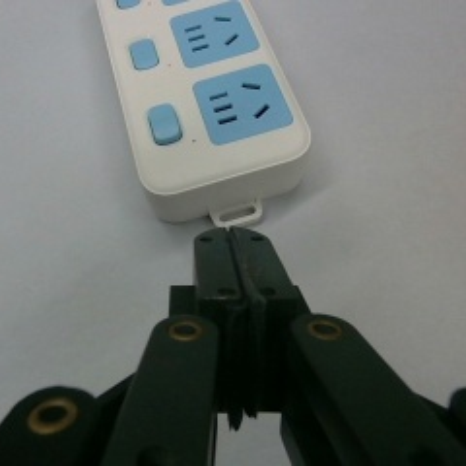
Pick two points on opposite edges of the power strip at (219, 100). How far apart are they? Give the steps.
True size: about 6.9 cm
Edges: (127, 123), (287, 84)
Size in the image = sqrt((287 - 127)^2 + (123 - 84)^2) = 165 px
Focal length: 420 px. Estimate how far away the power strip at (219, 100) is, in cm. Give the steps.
Depth = focal length * true size / size in the image = 420 * 6.9 / 165 = 17.6 cm
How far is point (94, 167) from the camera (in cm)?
20.6
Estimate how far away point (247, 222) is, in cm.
18.1
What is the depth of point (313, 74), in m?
0.214
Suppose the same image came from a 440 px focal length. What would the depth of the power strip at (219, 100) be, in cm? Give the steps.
Depth = focal length * true size / size in the image = 440 * 6.9 / 165 = 18.4 cm
